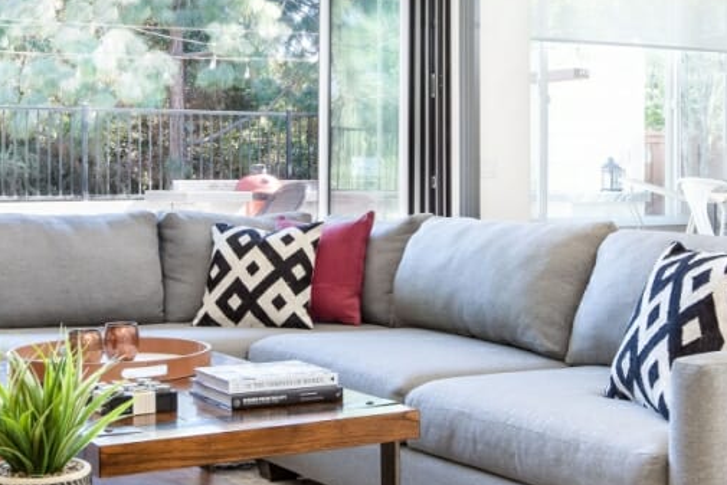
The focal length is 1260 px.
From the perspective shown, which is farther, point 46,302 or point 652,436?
point 46,302

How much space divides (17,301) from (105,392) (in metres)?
2.56

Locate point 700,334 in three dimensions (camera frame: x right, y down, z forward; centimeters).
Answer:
(74, 20, 280)

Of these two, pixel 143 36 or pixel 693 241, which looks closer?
pixel 693 241

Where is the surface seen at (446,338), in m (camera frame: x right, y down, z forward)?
(0.27, 0.31, 4.05)

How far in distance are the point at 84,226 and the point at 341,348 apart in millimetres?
1188

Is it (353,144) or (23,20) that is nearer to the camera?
(353,144)

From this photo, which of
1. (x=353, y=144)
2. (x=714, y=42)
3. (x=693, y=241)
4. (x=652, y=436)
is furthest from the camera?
(x=714, y=42)

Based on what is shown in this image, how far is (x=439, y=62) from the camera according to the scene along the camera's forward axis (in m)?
6.53

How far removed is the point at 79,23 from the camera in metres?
10.7

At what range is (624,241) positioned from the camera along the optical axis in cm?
362

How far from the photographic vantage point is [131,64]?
435 inches

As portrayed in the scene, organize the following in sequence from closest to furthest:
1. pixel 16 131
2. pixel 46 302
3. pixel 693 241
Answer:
pixel 693 241 → pixel 46 302 → pixel 16 131

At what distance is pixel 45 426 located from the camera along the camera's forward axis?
64.3 inches

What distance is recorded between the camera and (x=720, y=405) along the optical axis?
2.46 meters

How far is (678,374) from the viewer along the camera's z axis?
2.48 metres

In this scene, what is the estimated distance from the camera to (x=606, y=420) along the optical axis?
275cm

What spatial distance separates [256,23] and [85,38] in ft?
5.15

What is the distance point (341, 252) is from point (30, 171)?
6.24 meters

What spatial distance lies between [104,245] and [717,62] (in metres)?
5.35

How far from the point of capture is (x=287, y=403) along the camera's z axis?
105 inches

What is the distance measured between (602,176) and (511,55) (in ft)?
6.17

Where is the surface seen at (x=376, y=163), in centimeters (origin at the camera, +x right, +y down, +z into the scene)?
(7, -44, 696)
